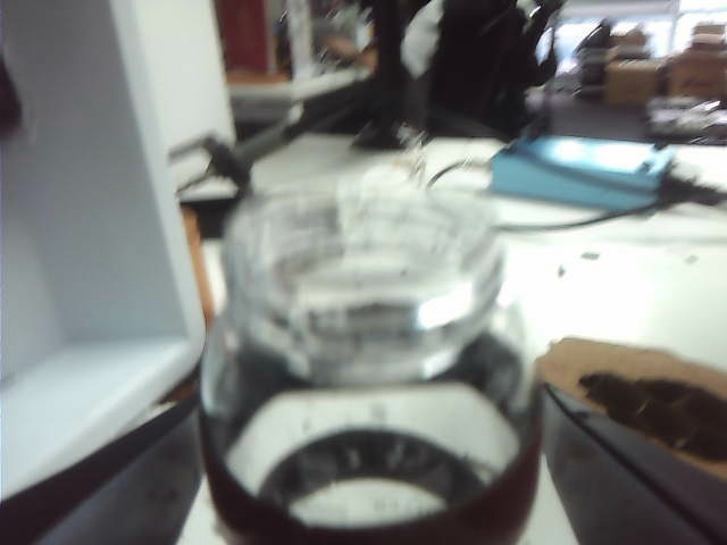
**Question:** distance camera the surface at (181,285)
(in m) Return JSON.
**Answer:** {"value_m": 0.231}

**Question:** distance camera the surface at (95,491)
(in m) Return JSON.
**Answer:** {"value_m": 0.066}

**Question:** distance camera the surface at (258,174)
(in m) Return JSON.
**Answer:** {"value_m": 0.566}

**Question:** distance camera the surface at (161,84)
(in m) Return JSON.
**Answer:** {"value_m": 0.538}

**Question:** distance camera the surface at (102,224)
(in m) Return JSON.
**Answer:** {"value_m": 0.209}

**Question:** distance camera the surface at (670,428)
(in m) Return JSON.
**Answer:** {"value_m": 0.206}

